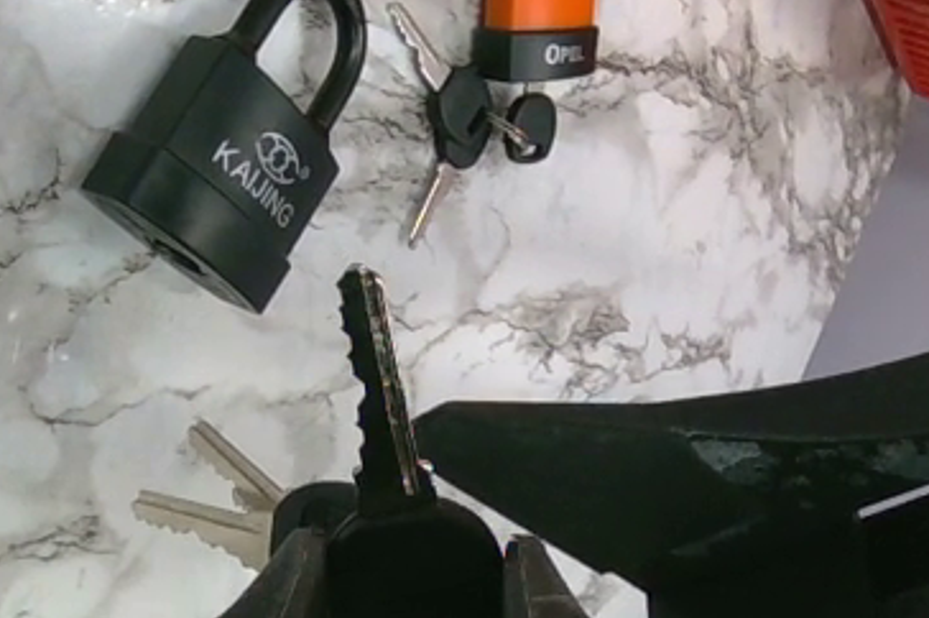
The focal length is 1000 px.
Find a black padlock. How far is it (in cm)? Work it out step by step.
Location: (220, 172)
Edges: (175, 63), (336, 171)
Apparent span = sqrt((336 - 175)^2 + (171 - 63)^2) = 194 px
Real span ≈ 5.0 cm
Distance from the camera = focal length * real span / apparent span = 1000 * 5.0 / 194 = 25.8 cm
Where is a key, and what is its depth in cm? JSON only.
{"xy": [414, 565], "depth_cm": 15.2}
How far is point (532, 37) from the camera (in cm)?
31.7
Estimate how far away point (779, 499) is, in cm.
18.8
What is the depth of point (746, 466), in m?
0.181
